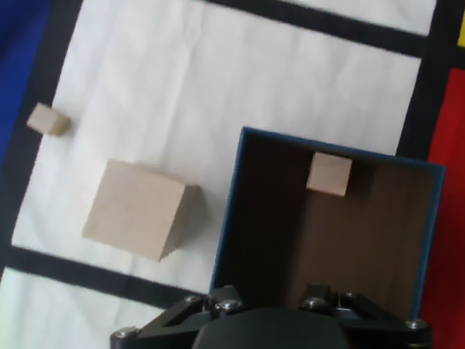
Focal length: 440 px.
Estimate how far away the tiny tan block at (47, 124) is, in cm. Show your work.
Actual span ~ 2.2 cm
Endpoints: (43, 133), (55, 109)
Span in the image = sqrt((55 - 43)**2 + (133 - 109)**2) = 27 px
Distance = focal length * actual span / span in the image = 440 * 2.2 / 27 = 35.9 cm
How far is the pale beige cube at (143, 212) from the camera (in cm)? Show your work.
Actual span ~ 5.9 cm
Endpoints: (130, 251), (158, 173)
Span in the image = sqrt((158 - 130)**2 + (251 - 173)**2) = 83 px
Distance = focal length * actual span / span in the image = 440 * 5.9 / 83 = 31.3 cm
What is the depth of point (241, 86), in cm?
37.7
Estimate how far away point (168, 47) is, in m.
0.38
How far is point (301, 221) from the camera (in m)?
0.37
